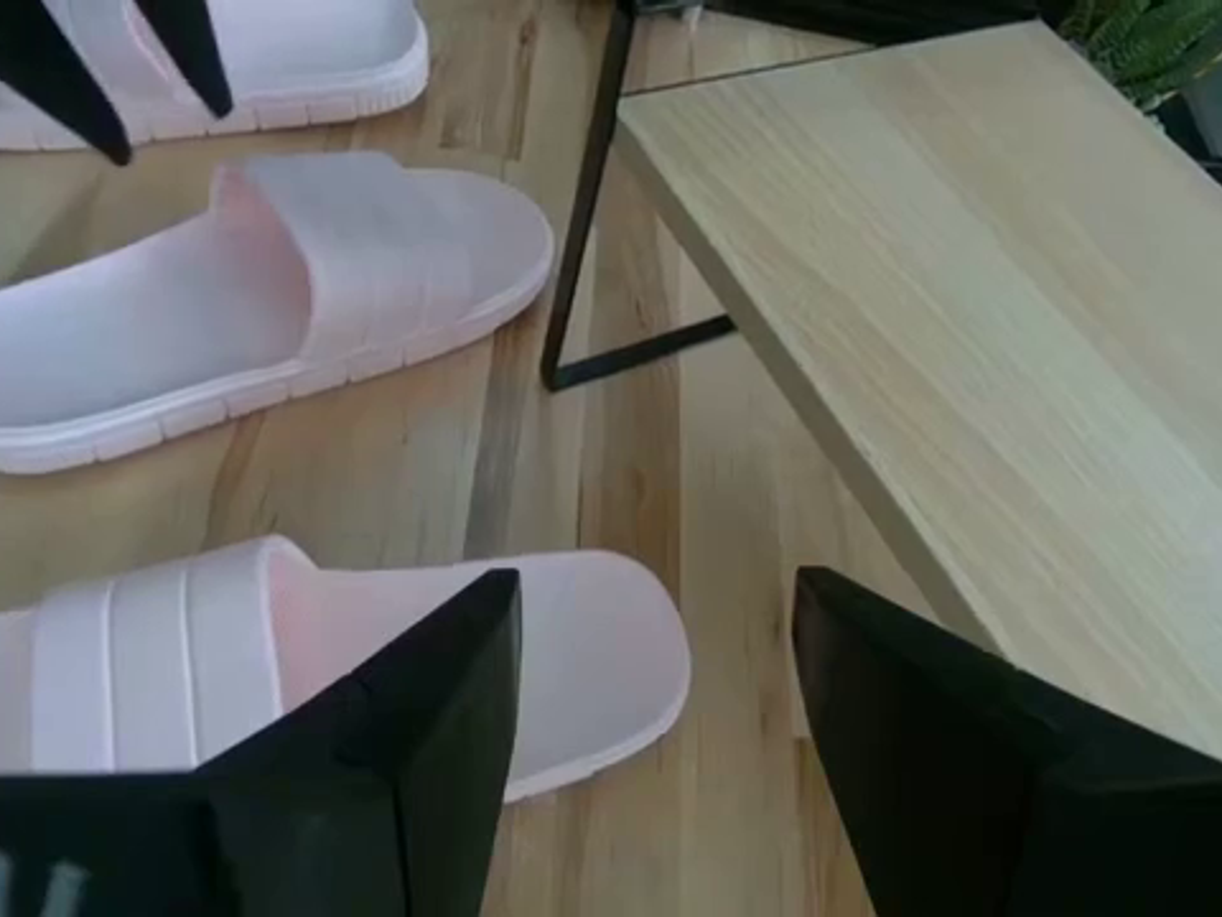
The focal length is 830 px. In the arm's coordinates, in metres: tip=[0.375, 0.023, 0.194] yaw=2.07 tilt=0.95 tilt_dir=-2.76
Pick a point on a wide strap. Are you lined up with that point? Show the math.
Wide strap: at (367, 227)
Where the gripper would land if lowered straight down: (522, 838)
Offset right in the image ~ -0.078 m
Offset up in the image ~ 0.209 m
Image right, in the arm's axes = (cos(yaw), sin(yaw)) = (cos(2.07), sin(2.07)) = (-0.479, 0.878)
Image up, in the arm's axes = (-sin(yaw), cos(yaw)) = (-0.878, -0.479)
Move = offset right * image right + offset up * image up = -0.078 * (-0.479, 0.878) + 0.209 * (-0.878, -0.479) = (-0.146, -0.169) m
Target = tip + move = (0.375, 0.023) + (-0.146, -0.169) = (0.229, -0.146) m
Length of the move = sqrt((-0.146)**2 + (-0.169)**2) = 0.223 m
Lined up (within 0.02 m)? 0.223 >= 0.02, so no
